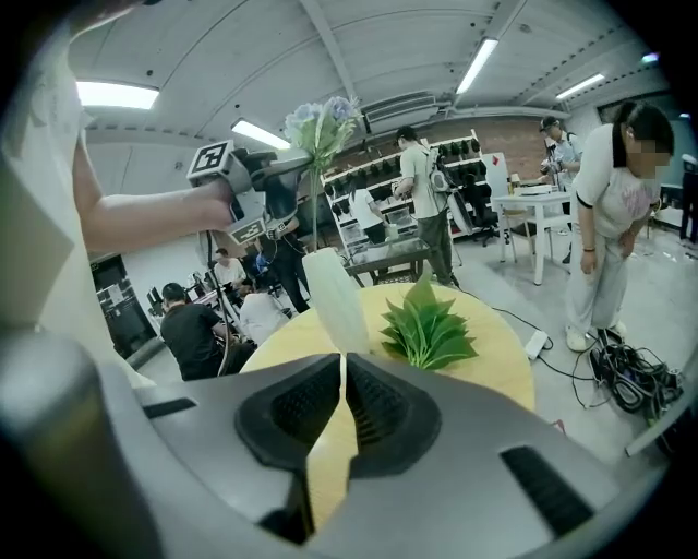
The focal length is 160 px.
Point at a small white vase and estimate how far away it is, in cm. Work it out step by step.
Location: (336, 300)
Edges: (315, 307), (359, 296)
Apparent size = √((359 - 315)² + (307 - 296)²) = 45 px
Actual size ≈ 6.7 cm
Distance from the camera = focal length · actual size / apparent size = 160 · 6.7 / 45 = 23.8 cm
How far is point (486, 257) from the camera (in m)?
1.86
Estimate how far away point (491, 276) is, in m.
1.47
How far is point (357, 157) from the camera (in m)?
2.93
